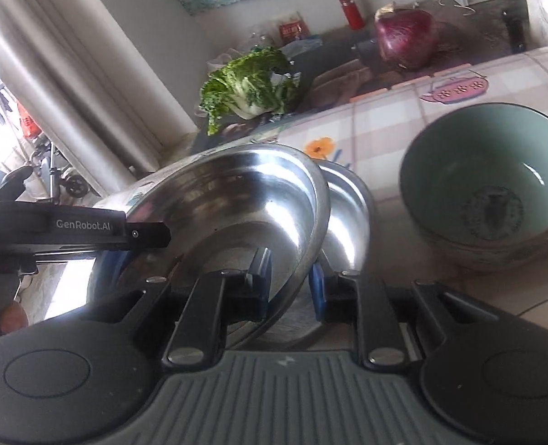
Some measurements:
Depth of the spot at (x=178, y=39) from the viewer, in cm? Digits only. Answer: 161.1
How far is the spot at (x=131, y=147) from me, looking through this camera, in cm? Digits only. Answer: 152.2
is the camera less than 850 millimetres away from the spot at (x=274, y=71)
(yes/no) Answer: Yes
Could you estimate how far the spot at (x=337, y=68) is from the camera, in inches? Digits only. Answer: 20.8
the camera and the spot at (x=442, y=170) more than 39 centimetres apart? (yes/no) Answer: No
